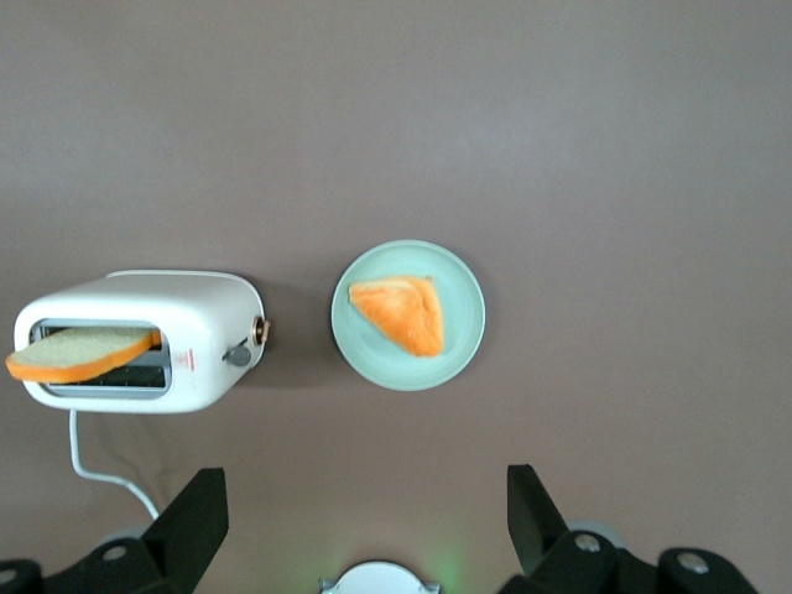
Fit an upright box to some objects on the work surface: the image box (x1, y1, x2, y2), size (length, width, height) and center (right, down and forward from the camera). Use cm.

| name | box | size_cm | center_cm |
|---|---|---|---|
| light green plate | [330, 240, 485, 391] | [19.7, 19.4, 2.0] | [1.6, 2.6, 63.3] |

